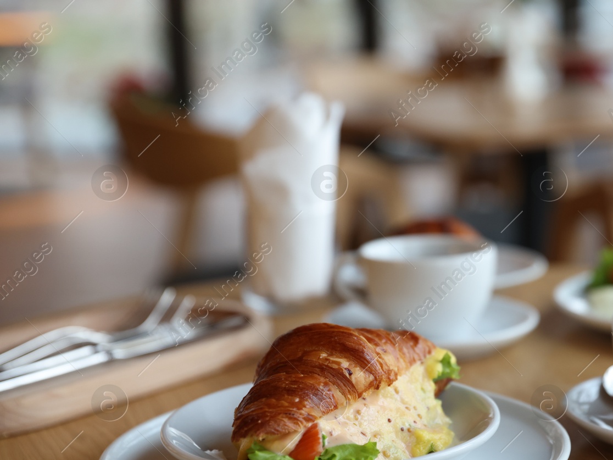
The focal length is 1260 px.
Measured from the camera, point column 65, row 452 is 0.754m away.
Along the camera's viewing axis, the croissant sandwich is 0.658m out.
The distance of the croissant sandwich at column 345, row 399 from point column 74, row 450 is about 0.200m.
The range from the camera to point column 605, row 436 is 0.716m.
